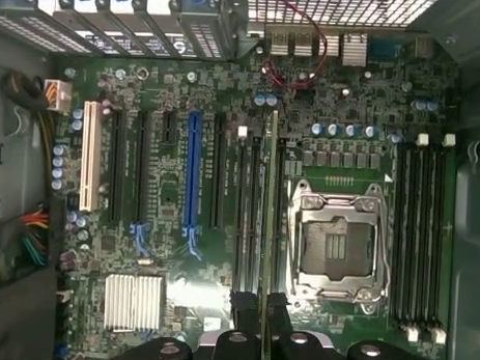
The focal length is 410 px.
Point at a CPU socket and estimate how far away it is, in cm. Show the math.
Pixel: (336, 262)
Edge pixels: (336, 300), (340, 194)
Span in pixels = √((340 - 336)² + (300 - 194)²) = 106 px
Physical span ≈ 8.3 cm
Depth = focal length · physical span / span in pixels = 410 · 8.3 / 106 = 32.1 cm
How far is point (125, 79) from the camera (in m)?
0.33
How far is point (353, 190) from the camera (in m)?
0.32
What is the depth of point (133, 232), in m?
0.31
